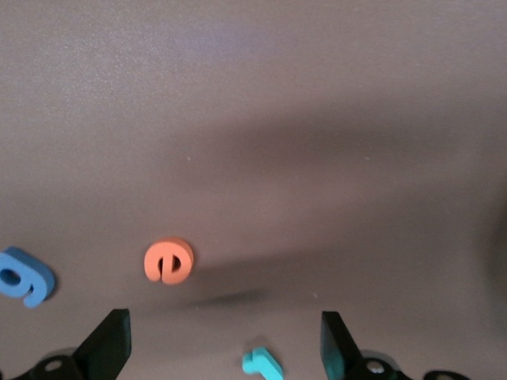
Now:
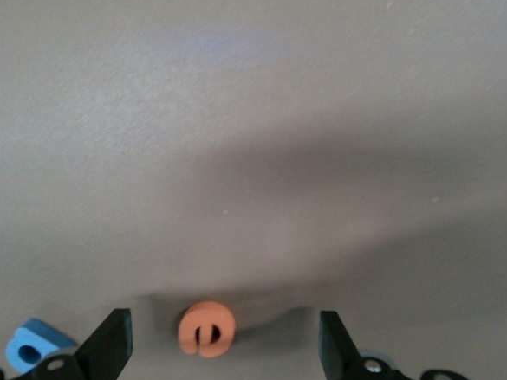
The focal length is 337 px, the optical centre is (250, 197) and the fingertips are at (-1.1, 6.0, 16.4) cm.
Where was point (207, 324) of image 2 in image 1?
[168, 255]
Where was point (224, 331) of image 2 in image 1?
[184, 262]
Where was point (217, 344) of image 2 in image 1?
[178, 273]
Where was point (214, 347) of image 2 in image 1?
[175, 276]
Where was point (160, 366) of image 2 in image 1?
[127, 290]
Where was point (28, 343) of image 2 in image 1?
[8, 267]
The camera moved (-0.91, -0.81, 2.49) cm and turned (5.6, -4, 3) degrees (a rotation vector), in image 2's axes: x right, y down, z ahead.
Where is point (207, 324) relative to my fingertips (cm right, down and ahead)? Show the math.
In image 1: (168, 255)
Lens distortion: small
With the camera's turn undone = (168, 255) rotated by (-5.6, 4, -3) degrees = (195, 292)
Disparity in y = 292 − 324 = -32 px
Pixels from centre = 292 − 197 = 95 px
Depth = (focal length × move down − pixels from centre × move ahead) / disparity = (337 × (-0.81) − 95 × 2.49) / (-32) = (-272.97 − 236.55) / (-32) = -509.52 / (-32) = 15.9 cm
Right of the camera = (x − centre x) × depth / focal length = (207 − 250) × 15.9 / 337 = -2.0 cm
Down from the camera = (y − centre y) × depth / focal length = (324 − 197) × 15.9 / 337 = 6.0 cm
From the fingertips = (right, down, depth) − fingertips = (-2.0, 6.0, 15.9) − (-1.1, 6.0, 16.4) = (-0.9, 0.0, -0.5) cm
Is that point where the fingertips would close? yes
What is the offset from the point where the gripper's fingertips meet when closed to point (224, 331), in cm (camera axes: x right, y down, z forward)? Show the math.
In image 1: (184, 262)
Lens distortion: small
With the camera's turn undone = (184, 262) rotated by (-5.6, 4, -3) degrees = (211, 299)
Disparity in y = 299 − 331 = -32 px
Pixels from centre = 299 − 197 = 102 px
Depth = (focal length × move down − pixels from centre × move ahead) / disparity = (337 × (-0.81) − 102 × 2.49) / (-32) = (-272.97 − 253.98) / (-32) = -526.95 / (-32) = 16.5 cm
Right of the camera = (x − centre x) × depth / focal length = (224 − 250) × 16.5 / 337 = -1.3 cm
Down from the camera = (y − centre y) × depth / focal length = (331 − 197) × 16.5 / 337 = 6.6 cm
From the fingertips = (right, down, depth) − fingertips = (-1.3, 6.6, 16.5) − (-1.1, 6.0, 16.4) = (-0.2, 0.6, 0.1) cm
Is that point where the fingertips would close? yes
